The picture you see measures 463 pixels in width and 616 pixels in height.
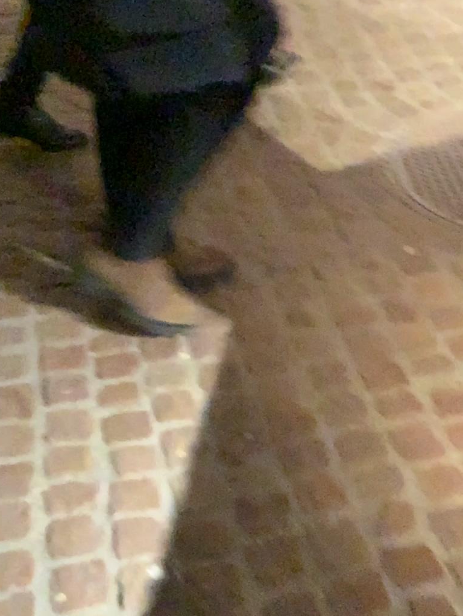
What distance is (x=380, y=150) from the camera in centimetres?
276

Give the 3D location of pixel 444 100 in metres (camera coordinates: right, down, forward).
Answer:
(0.66, -0.64, 3.02)

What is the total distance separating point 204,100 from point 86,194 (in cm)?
90

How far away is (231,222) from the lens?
2.44 m

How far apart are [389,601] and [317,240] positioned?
3.48 ft

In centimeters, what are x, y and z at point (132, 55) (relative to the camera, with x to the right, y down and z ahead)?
(-16, -41, 161)

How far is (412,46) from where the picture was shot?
332 centimetres

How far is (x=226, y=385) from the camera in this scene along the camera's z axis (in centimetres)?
198

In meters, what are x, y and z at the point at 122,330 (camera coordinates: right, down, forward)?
(-0.24, 0.05, 2.11)

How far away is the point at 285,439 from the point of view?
186 cm

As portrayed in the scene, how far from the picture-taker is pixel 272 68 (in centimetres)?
167

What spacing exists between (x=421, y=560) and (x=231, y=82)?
2.87 feet

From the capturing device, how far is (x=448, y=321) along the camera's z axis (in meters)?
2.14

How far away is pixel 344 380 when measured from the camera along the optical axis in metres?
1.99

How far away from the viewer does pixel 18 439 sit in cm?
186

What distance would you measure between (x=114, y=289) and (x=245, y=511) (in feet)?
2.20
